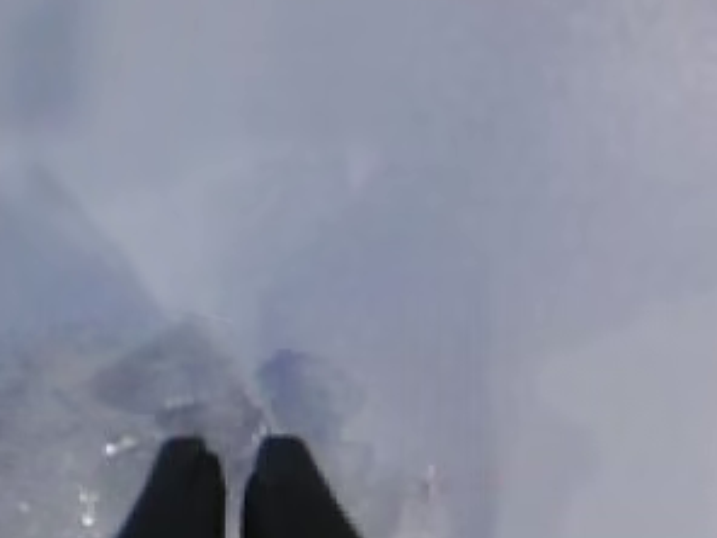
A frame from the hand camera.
Which is at a greater distance from the camera, point (x=42, y=393) or point (x=146, y=510)?
1: point (x=146, y=510) 2: point (x=42, y=393)
-> 2
What's the depth of point (x=626, y=105) in this frame?
1: 0.129 m 2: 0.074 m
-> 1
Less than 0.05 m between the lens and point (x=73, y=391)?
1: No 2: Yes
-> 1
Checking: how far is point (x=417, y=427) from my camera right now?
1: 0.047 m 2: 0.027 m 3: 0.143 m 4: 0.082 m
-> 3
Find the distance between point (x=359, y=422) and the camera.
1: 0.080 m 2: 0.247 m 3: 0.140 m 4: 0.436 m
-> 3
